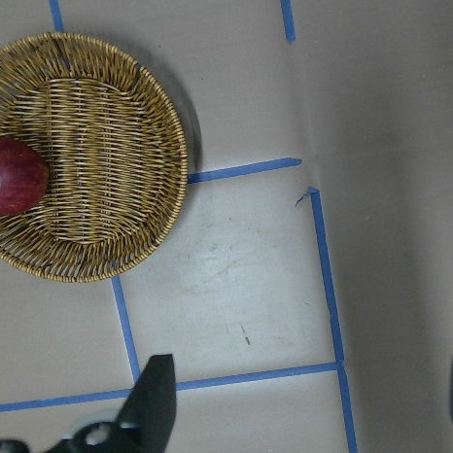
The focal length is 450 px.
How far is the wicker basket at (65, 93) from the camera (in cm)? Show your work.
Real size ≈ 24.4 cm
Edge pixels: (69, 34), (69, 281)
Size in the image = 281 - 34 = 247 px
Depth = focal length * real size / size in the image = 450 * 24.4 / 247 = 44.5 cm
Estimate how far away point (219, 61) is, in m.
0.465
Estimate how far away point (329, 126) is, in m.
0.469
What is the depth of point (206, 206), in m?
0.488
